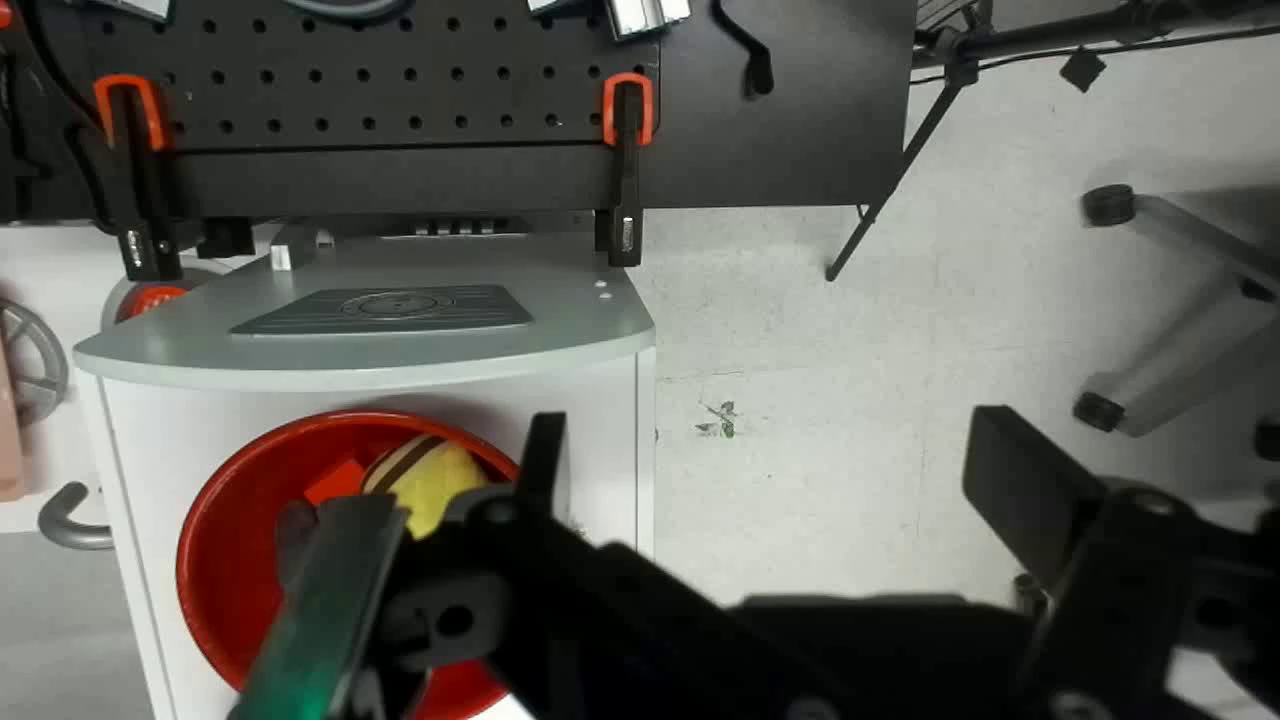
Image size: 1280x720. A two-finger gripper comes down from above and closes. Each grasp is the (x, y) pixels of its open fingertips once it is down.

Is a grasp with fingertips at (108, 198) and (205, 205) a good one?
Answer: Yes

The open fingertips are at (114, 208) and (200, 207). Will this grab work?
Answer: Yes

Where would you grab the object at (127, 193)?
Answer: [[111, 184], [189, 180]]

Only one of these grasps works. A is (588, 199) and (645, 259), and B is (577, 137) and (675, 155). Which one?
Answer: B

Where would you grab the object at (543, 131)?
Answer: [[582, 160], [663, 197]]

